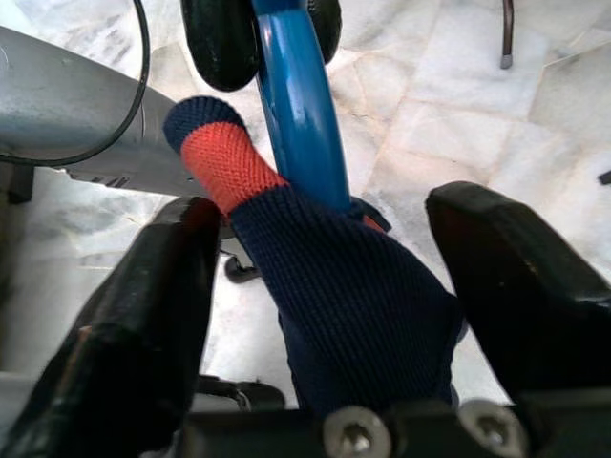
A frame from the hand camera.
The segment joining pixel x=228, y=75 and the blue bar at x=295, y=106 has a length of 0.025 m.
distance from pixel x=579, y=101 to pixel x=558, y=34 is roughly 0.197 m
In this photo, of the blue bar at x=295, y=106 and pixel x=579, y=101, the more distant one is pixel x=579, y=101.
